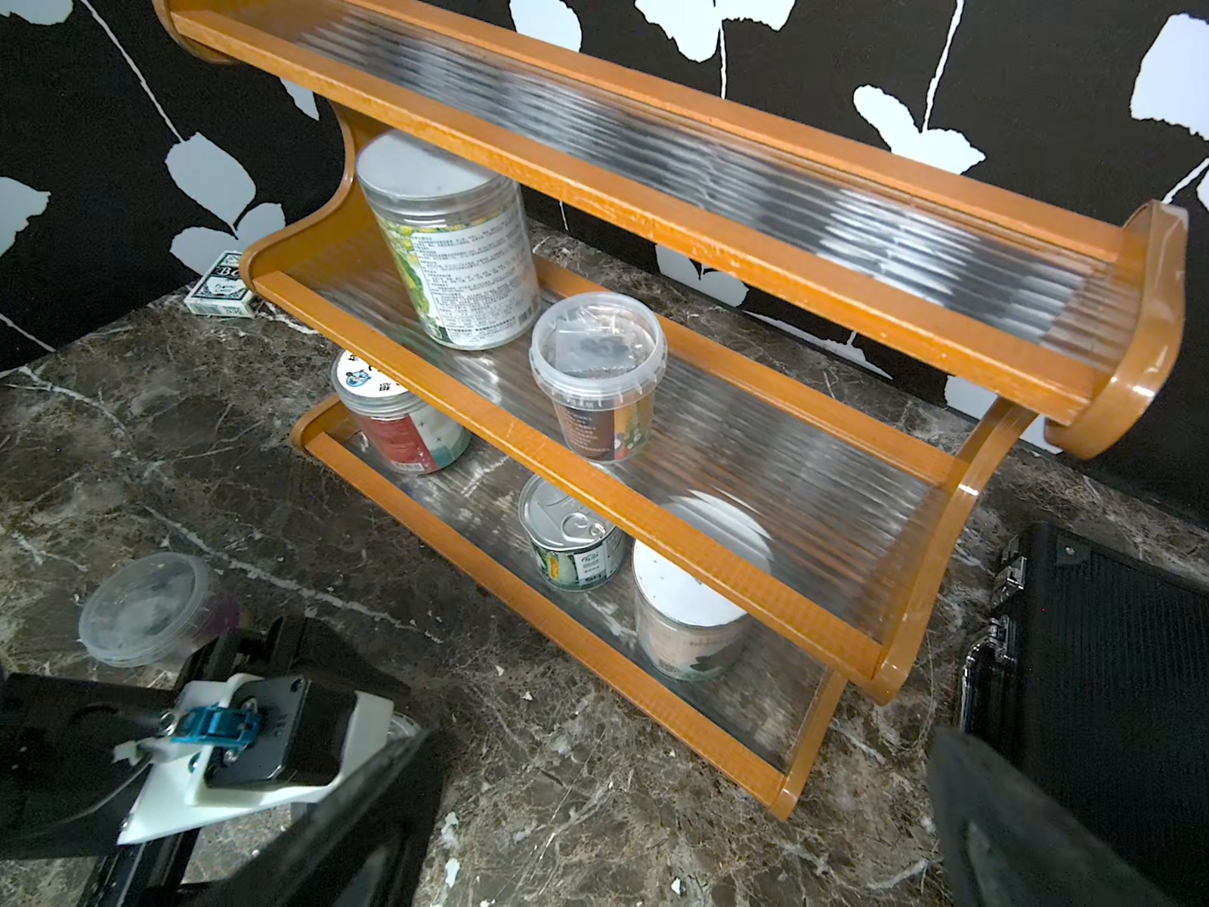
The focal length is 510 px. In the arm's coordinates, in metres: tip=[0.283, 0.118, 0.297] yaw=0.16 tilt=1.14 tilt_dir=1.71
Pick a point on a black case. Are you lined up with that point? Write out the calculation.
Black case: at (1170, 704)
Spot straight below the gripper: (657, 858)
Gap right in the picture ≈ 0.326 m
Gap up in the picture ≈ 0.073 m
Picture right, in the arm's axes = (cos(yaw), sin(yaw)) = (cos(0.16), sin(0.16)) = (0.987, 0.159)
Picture up, in the arm's axes = (-sin(yaw), cos(yaw)) = (-0.159, 0.987)
Move = gap right × picture right + gap up × picture up = 0.326 × (0.987, 0.159) + 0.073 × (-0.159, 0.987) = (0.310, 0.124) m
Goal = tip + move = (0.283, 0.118) + (0.310, 0.124) = (0.593, 0.242) m
Distance to move = √(0.310² + 0.124²) = 0.334 m
Lined up (within 0.02 m)? 0.334 ≥ 0.02, so no
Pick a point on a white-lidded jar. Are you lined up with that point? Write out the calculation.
White-lidded jar: at (444, 205)
Spot straight below the gripper: (657, 858)
Gap right in the picture ≈ -0.124 m
Gap up in the picture ≈ 0.245 m
Picture right, in the arm's axes = (cos(yaw), sin(yaw)) = (cos(0.16), sin(0.16)) = (0.987, 0.159)
Picture up, in the arm's axes = (-sin(yaw), cos(yaw)) = (-0.159, 0.987)
Move = gap right × picture right + gap up × picture up = -0.124 × (0.987, 0.159) + 0.245 × (-0.159, 0.987) = (-0.161, 0.222) m
Goal = tip + move = (0.283, 0.118) + (-0.161, 0.222) = (0.122, 0.340) m
Distance to move = √((-0.161)² + 0.222²) = 0.274 m
Lined up (within 0.02 m)? 0.274 ≥ 0.02, so no
